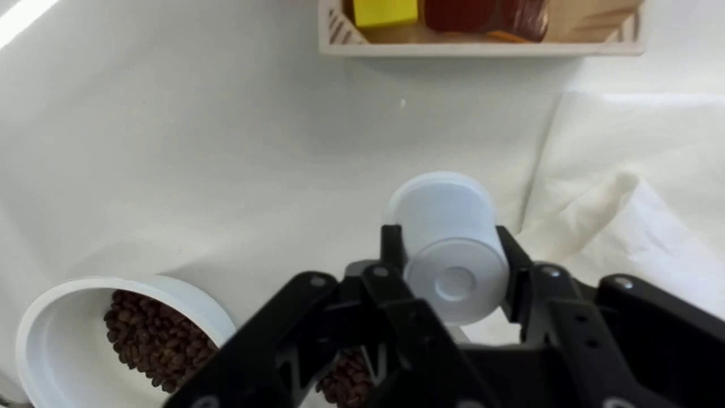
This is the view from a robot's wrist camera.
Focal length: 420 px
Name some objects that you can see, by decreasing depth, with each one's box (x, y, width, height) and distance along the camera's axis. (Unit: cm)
- white bowl: [16, 275, 220, 133]; 29.2 cm
- white cloth: [464, 93, 261, 251]; 21.3 cm
- beige plastic basket: [319, 0, 335, 57]; 20.2 cm

